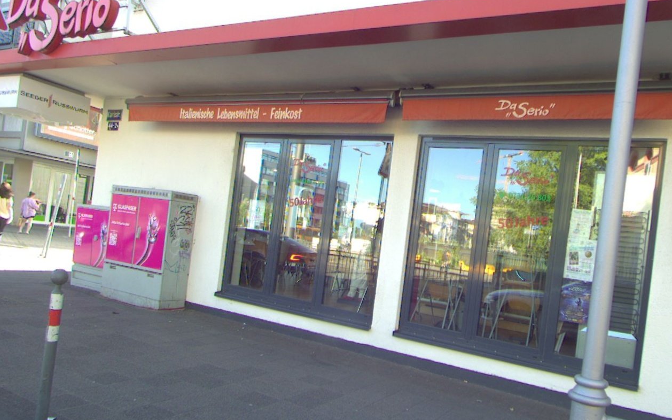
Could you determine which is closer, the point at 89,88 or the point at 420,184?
the point at 420,184

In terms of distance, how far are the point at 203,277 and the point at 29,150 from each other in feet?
71.0

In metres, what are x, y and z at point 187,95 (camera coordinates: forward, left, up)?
(8.62, 2.33, 1.73)

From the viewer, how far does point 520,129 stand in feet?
18.9

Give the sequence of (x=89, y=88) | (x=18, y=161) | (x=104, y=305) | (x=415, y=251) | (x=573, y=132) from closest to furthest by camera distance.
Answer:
(x=573, y=132), (x=415, y=251), (x=104, y=305), (x=89, y=88), (x=18, y=161)

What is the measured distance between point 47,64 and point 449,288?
7.08 m

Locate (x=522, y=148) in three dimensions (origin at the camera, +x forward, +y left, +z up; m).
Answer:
(5.80, -2.08, 0.66)

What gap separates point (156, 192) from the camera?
8140mm

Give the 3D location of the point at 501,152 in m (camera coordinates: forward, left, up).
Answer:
(6.14, -1.95, 0.65)

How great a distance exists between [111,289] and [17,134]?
2127 cm

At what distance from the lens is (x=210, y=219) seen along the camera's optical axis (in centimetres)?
821

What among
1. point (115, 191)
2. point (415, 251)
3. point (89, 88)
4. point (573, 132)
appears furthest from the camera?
point (89, 88)

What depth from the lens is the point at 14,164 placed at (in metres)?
25.8

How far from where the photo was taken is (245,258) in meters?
9.31

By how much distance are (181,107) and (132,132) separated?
171cm

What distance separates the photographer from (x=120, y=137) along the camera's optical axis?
9603mm

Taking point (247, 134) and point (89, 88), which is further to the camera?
point (89, 88)

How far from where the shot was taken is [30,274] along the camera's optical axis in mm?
10375

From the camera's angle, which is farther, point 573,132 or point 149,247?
point 149,247

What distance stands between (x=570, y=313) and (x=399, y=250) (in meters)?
2.08

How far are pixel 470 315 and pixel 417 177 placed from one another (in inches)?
68.0

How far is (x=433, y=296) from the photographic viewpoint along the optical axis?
322 inches

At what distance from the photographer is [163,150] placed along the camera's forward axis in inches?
353
